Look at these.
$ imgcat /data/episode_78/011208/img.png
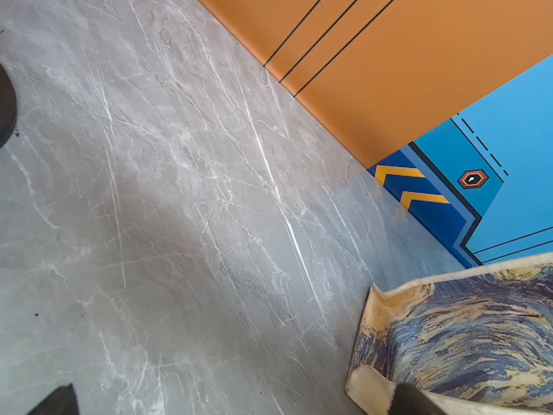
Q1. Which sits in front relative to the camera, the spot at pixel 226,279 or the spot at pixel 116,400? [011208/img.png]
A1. the spot at pixel 116,400

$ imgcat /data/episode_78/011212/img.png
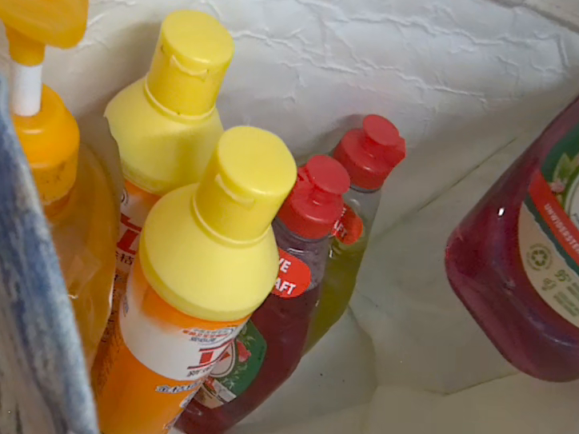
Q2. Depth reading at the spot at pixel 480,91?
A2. 29.4 cm

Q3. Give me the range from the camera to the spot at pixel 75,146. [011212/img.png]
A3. 16.4 cm

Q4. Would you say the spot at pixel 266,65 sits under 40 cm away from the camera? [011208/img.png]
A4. no

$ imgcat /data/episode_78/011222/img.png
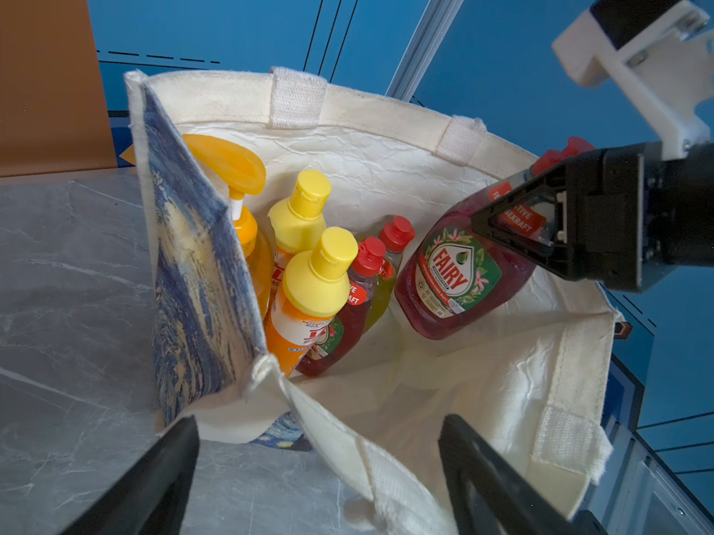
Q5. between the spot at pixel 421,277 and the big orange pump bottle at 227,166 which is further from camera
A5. the spot at pixel 421,277

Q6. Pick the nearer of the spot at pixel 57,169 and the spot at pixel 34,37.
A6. the spot at pixel 34,37

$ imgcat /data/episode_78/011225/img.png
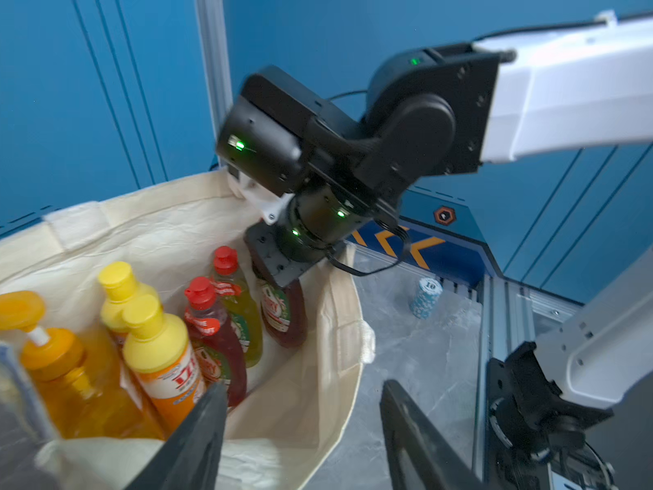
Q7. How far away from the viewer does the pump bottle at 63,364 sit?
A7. 20.2 cm

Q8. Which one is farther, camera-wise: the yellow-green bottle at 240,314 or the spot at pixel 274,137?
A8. the yellow-green bottle at 240,314

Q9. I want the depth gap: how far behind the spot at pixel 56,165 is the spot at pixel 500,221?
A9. 15.3 cm

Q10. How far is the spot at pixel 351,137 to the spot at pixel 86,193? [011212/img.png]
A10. 14.1 cm

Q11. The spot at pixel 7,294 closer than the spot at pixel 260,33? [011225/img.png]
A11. yes

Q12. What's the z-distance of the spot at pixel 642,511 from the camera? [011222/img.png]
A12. 51.8 cm

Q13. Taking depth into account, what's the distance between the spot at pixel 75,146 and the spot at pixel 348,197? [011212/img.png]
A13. 15.6 cm

